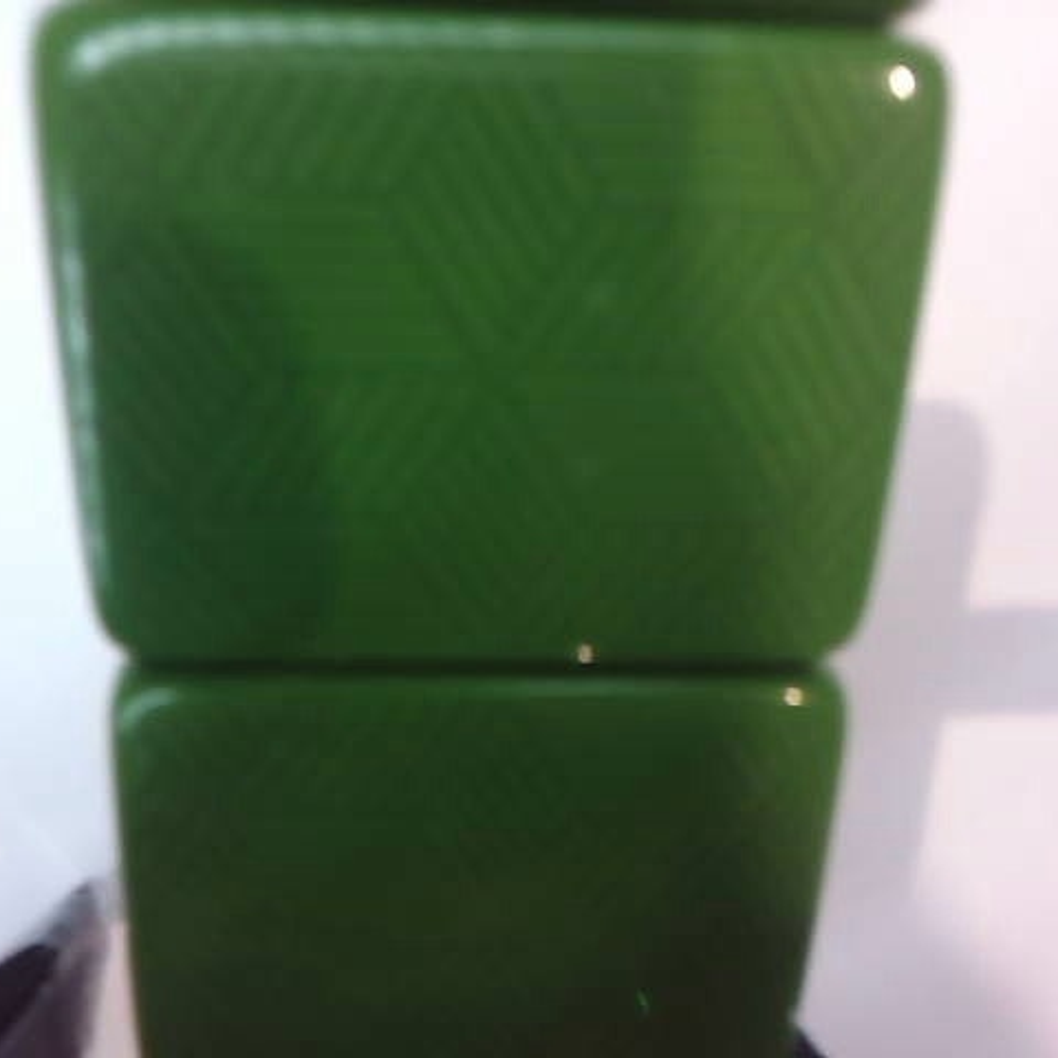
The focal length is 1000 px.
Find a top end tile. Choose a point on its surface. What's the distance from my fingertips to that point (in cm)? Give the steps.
Where the fingertips would meet: pixel (379, 932), depth ≈ 9.5 cm
Top end tile: pixel (481, 353), depth ≈ 5.1 cm
Forward = object depth - fingertip depth = 5.1 - 9.5 = -4.4 cm
Right of the fingertips ≈ 0.9 cm
Down from the fingertips ≈ -4.7 cm
Distance = √(forward² + right² + down²) = √((-4.4)² + 0.9² + (-4.7)²) = 6.5 cm
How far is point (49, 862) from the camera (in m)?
0.112
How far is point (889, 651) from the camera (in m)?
0.109
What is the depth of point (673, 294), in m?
0.050
